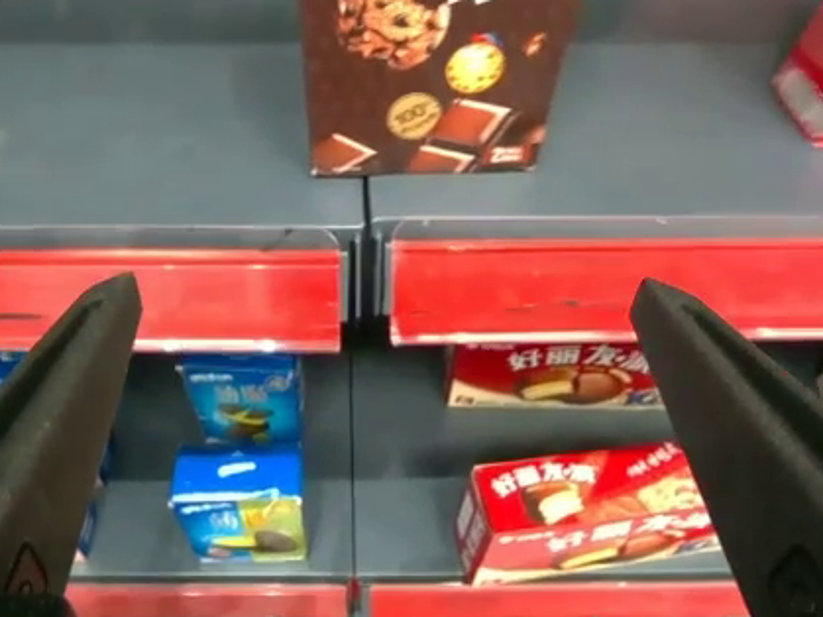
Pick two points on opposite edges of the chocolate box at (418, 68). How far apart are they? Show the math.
True span ≈ 9.0 cm
Edges: (305, 68), (558, 68)
Span in the image = 558 − 305 = 253 px
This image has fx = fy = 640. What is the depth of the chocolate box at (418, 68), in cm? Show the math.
Depth = focal length × true span / span in the image = 640 × 9.0 / 253 = 22.8 cm
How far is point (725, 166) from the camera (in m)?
0.265
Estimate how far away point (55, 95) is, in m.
0.300
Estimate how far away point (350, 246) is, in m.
0.248
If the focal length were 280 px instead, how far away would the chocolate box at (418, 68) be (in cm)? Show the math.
Depth = focal length × true span / span in the image = 280 × 9.0 / 253 = 10.0 cm
